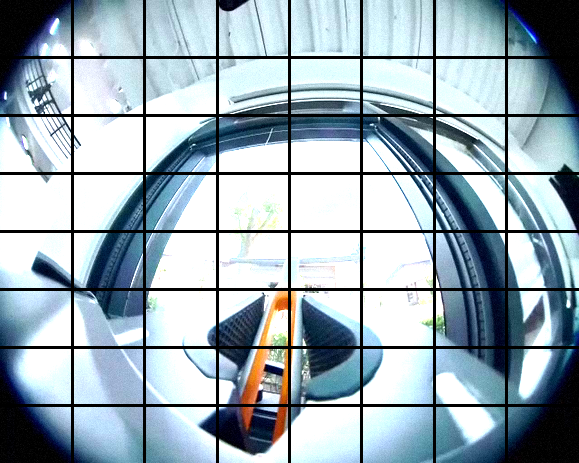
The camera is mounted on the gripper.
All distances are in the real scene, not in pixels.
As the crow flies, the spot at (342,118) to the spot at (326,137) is 97 millimetres.
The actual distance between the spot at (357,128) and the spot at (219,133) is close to 556 millimetres.
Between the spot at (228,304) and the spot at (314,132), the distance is 568 millimetres.
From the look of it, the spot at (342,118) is 410 millimetres from the camera.
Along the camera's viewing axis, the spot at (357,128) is 410 millimetres out.
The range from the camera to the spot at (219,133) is 479 millimetres.
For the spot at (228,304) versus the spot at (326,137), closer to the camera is the spot at (228,304).
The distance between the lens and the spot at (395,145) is 307 millimetres.
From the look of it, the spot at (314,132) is 447 millimetres from the camera.
